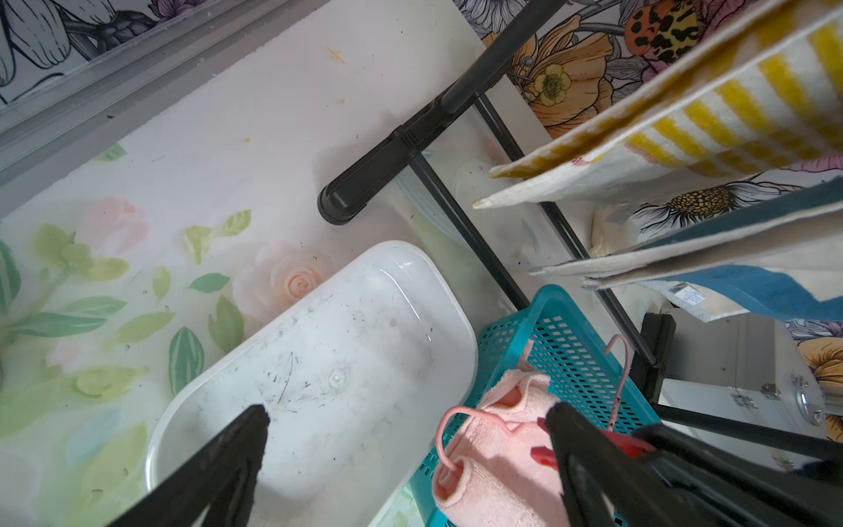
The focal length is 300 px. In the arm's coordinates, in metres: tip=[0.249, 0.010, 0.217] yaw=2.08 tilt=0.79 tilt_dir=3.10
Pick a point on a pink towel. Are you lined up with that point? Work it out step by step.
Pink towel: at (505, 491)
Spot straight below the gripper: (306, 351)
Offset right in the image ≈ 0.128 m
Offset up in the image ≈ -0.089 m
Image right, in the arm's axes = (cos(yaw), sin(yaw)) = (cos(2.08), sin(2.08)) = (-0.487, 0.873)
Image up, in the arm's axes = (-sin(yaw), cos(yaw)) = (-0.873, -0.487)
Move = offset right · image right + offset up · image up = 0.128 · (-0.487, 0.873) + (-0.089) · (-0.873, -0.487) = (0.015, 0.155) m
Target = tip + move = (0.249, 0.010) + (0.015, 0.155) = (0.264, 0.165) m
Distance to move = √(0.015² + 0.155²) = 0.156 m
Lined up (within 0.02 m)? 0.156 ≥ 0.02, so no
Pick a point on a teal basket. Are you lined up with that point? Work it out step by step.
Teal basket: at (584, 370)
Spot straight below the gripper: (306, 351)
Offset right in the image ≈ 0.316 m
Offset up in the image ≈ -0.032 m
Image right, in the arm's axes = (cos(yaw), sin(yaw)) = (cos(2.08), sin(2.08)) = (-0.487, 0.873)
Image up, in the arm's axes = (-sin(yaw), cos(yaw)) = (-0.873, -0.487)
Move = offset right · image right + offset up · image up = 0.316 · (-0.487, 0.873) + (-0.032) · (-0.873, -0.487) = (-0.126, 0.291) m
Target = tip + move = (0.249, 0.010) + (-0.126, 0.291) = (0.123, 0.301) m
Distance to move = √((-0.126)² + 0.291²) = 0.317 m
Lined up (within 0.02 m)? 0.317 ≥ 0.02, so no
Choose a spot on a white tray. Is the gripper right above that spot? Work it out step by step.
White tray: at (361, 365)
Spot straight below the gripper: (306, 351)
Offset right in the image ≈ 0.054 m
Offset up in the image ≈ -0.015 m
Image right, in the arm's axes = (cos(yaw), sin(yaw)) = (cos(2.08), sin(2.08)) = (-0.487, 0.873)
Image up, in the arm's axes = (-sin(yaw), cos(yaw)) = (-0.873, -0.487)
Move = offset right · image right + offset up · image up = 0.054 · (-0.487, 0.873) + (-0.015) · (-0.873, -0.487) = (-0.013, 0.054) m
Target = tip + move = (0.249, 0.010) + (-0.013, 0.054) = (0.236, 0.064) m
Distance to move = √((-0.013)² + 0.054²) = 0.056 m
Lined up (within 0.02 m)? 0.056 ≥ 0.02, so no
